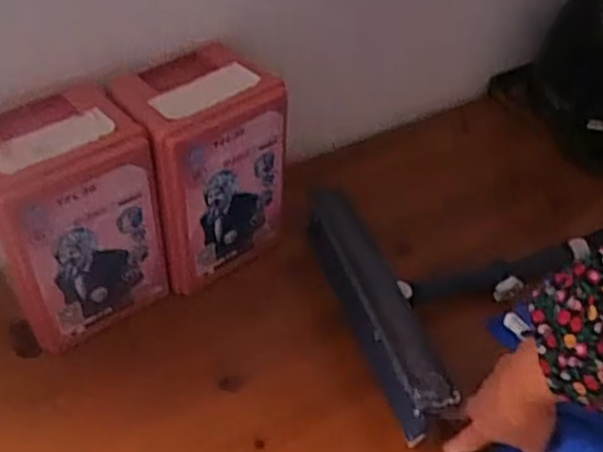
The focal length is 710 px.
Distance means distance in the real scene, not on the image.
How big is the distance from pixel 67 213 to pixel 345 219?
12.88 inches

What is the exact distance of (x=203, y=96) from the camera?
651 mm

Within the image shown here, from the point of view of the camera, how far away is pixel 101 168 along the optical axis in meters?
0.583

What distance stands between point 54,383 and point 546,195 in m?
0.616

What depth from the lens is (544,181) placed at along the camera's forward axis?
3.001 feet

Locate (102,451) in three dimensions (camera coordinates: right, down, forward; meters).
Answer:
(-0.174, 0.198, 0.626)

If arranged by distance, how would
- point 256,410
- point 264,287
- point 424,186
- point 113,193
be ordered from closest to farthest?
point 113,193 → point 256,410 → point 264,287 → point 424,186

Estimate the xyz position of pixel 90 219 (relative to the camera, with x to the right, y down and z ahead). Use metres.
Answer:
(-0.181, -0.005, 0.612)

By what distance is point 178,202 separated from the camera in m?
0.660

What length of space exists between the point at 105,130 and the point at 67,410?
0.840ft

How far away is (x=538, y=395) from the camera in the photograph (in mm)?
498

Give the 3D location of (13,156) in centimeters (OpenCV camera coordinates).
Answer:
(-22.9, -5.5, 56.9)

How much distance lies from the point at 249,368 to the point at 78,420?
0.541 feet

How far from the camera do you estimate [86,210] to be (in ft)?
1.981

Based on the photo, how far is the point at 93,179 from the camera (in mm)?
587

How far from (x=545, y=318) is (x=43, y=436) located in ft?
1.447

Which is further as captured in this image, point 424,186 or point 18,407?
point 424,186

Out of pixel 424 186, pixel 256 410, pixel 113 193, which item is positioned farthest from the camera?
pixel 424 186

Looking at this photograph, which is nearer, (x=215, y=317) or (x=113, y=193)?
(x=113, y=193)

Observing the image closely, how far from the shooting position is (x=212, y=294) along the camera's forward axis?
0.747 metres

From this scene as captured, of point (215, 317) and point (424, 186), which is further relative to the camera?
point (424, 186)

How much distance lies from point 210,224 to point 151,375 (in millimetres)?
154

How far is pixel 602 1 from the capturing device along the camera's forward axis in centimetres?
92.7
